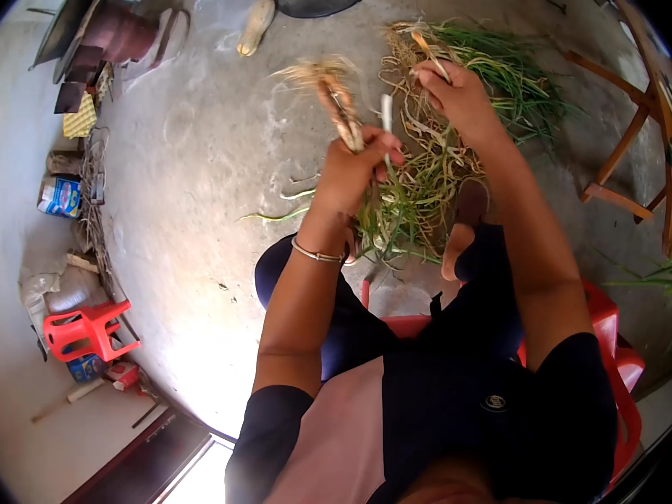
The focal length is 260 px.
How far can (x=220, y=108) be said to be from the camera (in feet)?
2.719

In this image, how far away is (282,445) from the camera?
0.186 metres

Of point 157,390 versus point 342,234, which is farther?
point 157,390

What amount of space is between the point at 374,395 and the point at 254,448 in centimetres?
14.8

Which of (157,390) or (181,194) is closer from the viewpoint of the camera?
(181,194)

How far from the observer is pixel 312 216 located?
280mm

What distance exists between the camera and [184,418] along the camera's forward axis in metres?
1.405

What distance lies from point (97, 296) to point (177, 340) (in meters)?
0.956

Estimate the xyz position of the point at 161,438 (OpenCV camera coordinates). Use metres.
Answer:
(-1.224, 1.347, 1.151)

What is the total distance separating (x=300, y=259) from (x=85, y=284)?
205.2cm

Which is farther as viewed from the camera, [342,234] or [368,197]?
[368,197]

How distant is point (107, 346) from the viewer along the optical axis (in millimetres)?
1022

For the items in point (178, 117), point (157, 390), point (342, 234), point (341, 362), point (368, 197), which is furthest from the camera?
point (157, 390)

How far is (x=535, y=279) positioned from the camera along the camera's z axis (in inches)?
9.08

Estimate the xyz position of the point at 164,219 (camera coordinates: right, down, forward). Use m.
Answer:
(-0.807, -0.155, 1.017)

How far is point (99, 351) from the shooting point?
107.1 centimetres

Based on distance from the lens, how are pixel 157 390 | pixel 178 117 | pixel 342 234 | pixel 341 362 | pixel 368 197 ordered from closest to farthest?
pixel 342 234
pixel 368 197
pixel 341 362
pixel 178 117
pixel 157 390

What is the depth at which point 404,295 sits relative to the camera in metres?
0.824

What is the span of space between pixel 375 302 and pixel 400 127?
576mm

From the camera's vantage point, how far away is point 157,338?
1251 millimetres

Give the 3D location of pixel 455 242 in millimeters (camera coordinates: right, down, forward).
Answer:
(335, -26, 668)

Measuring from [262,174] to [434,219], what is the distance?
1.942ft

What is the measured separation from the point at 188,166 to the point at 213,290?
546 millimetres
